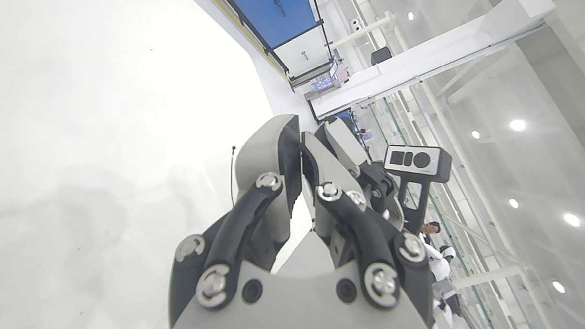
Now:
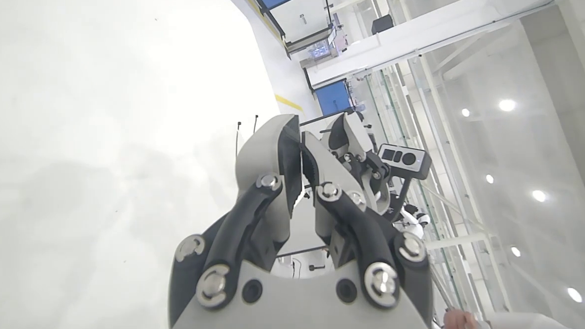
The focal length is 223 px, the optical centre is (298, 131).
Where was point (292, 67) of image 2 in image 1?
[297, 100]
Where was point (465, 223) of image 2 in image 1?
[494, 254]
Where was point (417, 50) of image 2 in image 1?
[418, 77]
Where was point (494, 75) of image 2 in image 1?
[499, 96]
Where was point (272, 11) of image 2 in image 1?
[276, 50]
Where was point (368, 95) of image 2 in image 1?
[374, 122]
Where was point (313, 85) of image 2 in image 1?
[318, 116]
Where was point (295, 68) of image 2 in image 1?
[300, 101]
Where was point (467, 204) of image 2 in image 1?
[493, 232]
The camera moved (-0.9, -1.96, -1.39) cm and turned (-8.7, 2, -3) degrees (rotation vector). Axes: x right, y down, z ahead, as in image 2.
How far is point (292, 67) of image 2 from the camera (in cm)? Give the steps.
In image 1: (297, 100)
Lens distortion: small
With the camera's turn undone = (297, 100) rotated by (8.7, -2, 3) degrees = (292, 64)
Shift in y = 64 - 67 = -3 px, too small to triangulate
Estimated depth ~ 365.2 cm
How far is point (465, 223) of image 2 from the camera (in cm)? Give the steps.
In image 1: (494, 254)
Lens distortion: small
With the camera's turn undone = (494, 254) rotated by (8.7, -2, 3) degrees = (463, 219)
Shift in y = 219 - 223 = -4 px, too small to triangulate
Estimated depth ~ 454.1 cm
